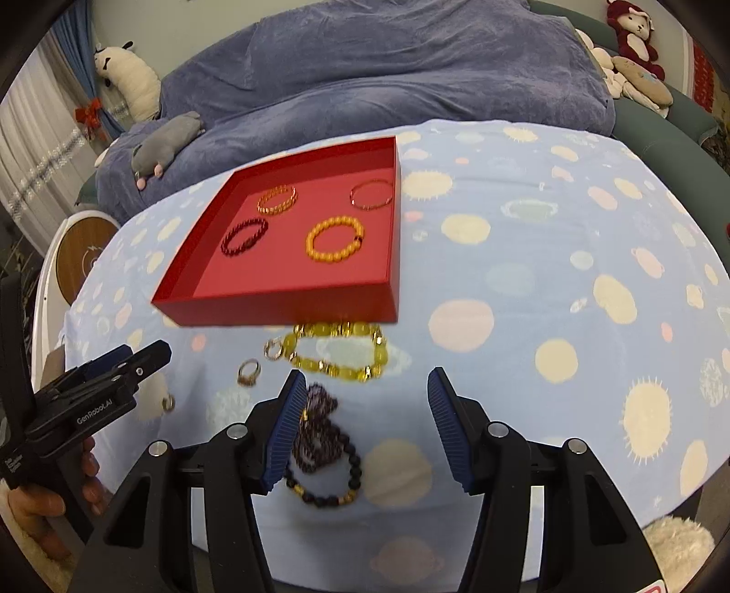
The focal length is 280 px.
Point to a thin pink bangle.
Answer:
[372, 195]

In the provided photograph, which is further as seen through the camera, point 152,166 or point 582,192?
point 152,166

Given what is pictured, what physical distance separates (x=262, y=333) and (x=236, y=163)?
0.879m

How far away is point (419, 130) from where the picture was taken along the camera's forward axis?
407 mm

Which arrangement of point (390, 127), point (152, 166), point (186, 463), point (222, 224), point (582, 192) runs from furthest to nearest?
1. point (152, 166)
2. point (390, 127)
3. point (222, 224)
4. point (582, 192)
5. point (186, 463)

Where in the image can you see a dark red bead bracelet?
[244,236]

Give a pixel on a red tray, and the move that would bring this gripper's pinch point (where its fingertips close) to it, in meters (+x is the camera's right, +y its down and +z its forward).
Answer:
(283,304), offset (-0.063, -0.039, 0.076)

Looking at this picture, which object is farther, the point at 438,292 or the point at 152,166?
the point at 152,166

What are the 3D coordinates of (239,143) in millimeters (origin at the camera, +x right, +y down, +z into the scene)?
(-450, -582, 811)

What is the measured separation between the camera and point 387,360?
19.8cm

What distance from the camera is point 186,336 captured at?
10.06 inches

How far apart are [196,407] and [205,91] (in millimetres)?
1643

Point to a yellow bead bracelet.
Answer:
[340,351]

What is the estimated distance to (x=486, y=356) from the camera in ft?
0.604

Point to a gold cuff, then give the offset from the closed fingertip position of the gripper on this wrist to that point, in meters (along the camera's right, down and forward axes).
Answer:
(277,200), offset (-0.124, -0.185, 0.231)

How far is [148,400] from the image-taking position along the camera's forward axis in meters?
0.220

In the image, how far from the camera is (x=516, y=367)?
174 millimetres

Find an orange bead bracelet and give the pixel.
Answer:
[336, 240]

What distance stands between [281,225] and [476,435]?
31.3 centimetres

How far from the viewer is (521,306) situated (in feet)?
0.648

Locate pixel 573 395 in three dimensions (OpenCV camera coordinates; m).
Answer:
(0.144, 0.061, 0.151)

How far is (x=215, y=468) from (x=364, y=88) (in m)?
1.078

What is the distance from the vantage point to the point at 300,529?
0.140 m
